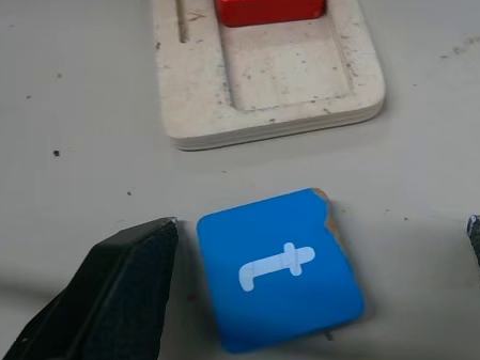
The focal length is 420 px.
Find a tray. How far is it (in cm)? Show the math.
Location: (269, 107)
Opposite edges: (157, 41), (364, 21)
Size in pixels = √((364 − 157)² + (41 − 21)²) = 208 px
True size ≈ 6.0 cm
Depth = focal length × true size / size in pixels = 420 × 6.0 / 208 = 12.1 cm
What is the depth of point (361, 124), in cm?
11.2
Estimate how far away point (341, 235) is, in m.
0.100
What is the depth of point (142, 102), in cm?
11.6
